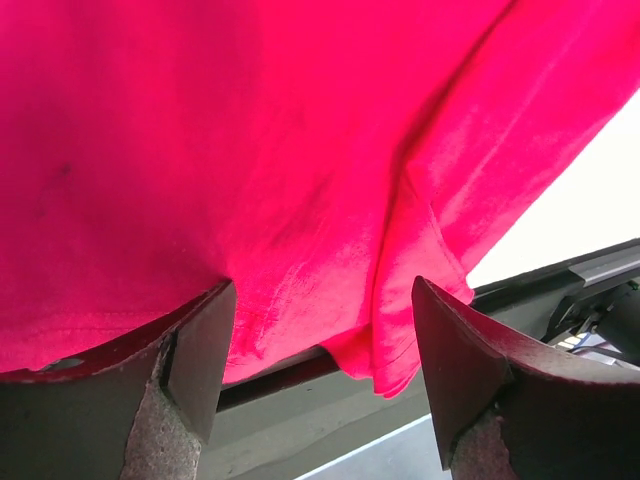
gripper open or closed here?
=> Open, fingers apart
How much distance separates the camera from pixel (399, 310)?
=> Around 19.4 centimeters.
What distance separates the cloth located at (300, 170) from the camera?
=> Around 13.3 centimeters.
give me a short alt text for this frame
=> A wrist camera's close-up of bright red-pink fabric between two dark gripper fingers.
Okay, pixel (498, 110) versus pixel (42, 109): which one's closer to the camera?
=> Pixel (42, 109).
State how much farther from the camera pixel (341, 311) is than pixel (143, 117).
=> Around 8.5 centimeters.
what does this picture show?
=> Smooth, bright red-pink fabric with a few folds fills most of the view, lying over a dark edge with a white surface to the right and two dark gripper fingers at the bottom.
